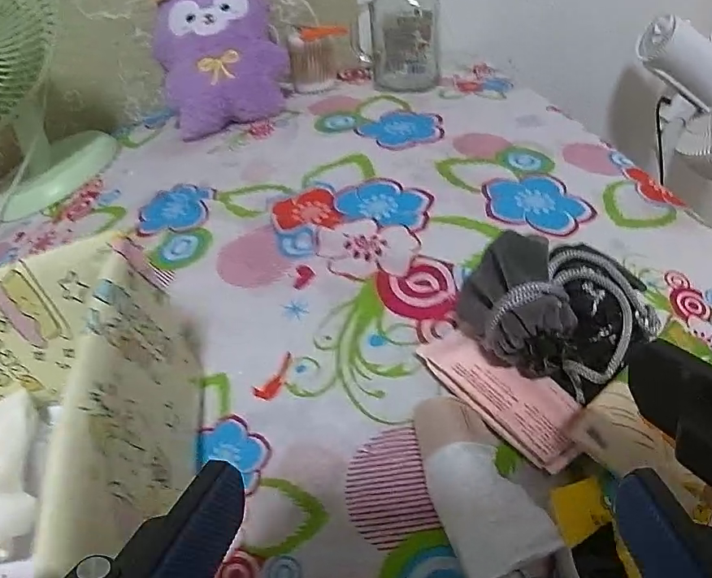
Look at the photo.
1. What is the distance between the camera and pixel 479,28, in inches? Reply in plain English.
The estimated depth of pixel 479,28 from the camera is 25.1 inches.
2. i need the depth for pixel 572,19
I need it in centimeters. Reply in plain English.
The distance from the camera to pixel 572,19 is 64.7 centimeters.
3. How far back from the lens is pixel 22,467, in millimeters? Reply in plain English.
In this image, the depth of pixel 22,467 is roughly 190 millimeters.
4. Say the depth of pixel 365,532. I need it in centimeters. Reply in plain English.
Pixel 365,532 sits 18.4 centimeters from the camera.
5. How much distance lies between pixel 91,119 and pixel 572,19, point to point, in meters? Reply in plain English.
The Euclidean distance from pixel 91,119 to pixel 572,19 measures 0.718 meters.
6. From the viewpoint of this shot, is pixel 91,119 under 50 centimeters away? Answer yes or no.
No
